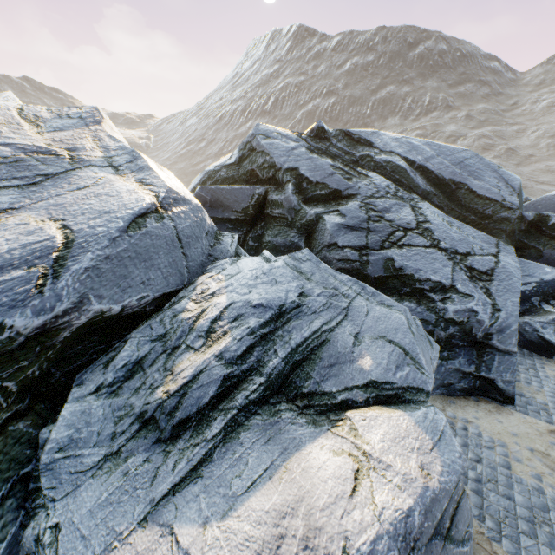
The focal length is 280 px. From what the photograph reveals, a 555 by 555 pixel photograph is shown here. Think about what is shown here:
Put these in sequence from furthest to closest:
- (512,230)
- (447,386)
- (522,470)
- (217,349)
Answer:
(512,230) → (447,386) → (522,470) → (217,349)

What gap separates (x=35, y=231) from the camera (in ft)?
16.8

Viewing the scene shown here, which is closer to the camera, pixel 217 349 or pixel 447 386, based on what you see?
pixel 217 349

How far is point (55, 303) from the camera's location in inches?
159

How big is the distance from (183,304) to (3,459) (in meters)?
3.40

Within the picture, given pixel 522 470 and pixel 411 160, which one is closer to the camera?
pixel 522 470

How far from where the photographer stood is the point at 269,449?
3.73 m

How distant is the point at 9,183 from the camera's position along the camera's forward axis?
6.18 meters

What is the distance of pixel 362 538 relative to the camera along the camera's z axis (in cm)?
280

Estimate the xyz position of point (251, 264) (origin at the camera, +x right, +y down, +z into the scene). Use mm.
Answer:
(-619, -304, 6711)

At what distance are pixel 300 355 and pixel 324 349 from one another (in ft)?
1.56

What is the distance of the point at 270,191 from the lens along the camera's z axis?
428 inches

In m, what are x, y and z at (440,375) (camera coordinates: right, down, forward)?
(4.37, 2.65, 7.46)

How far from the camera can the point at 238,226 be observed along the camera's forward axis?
453 inches

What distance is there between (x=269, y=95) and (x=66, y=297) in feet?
300

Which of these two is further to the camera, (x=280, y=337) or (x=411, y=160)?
(x=411, y=160)

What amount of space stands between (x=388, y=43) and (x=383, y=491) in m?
101

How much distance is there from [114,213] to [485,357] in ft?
31.7

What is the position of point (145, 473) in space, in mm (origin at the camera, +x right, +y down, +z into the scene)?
(-1739, 2571, 3648)

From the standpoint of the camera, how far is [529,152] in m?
44.7

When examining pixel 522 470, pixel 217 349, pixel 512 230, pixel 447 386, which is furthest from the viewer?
pixel 512 230

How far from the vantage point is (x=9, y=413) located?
419 cm

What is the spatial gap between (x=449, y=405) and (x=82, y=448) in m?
7.98
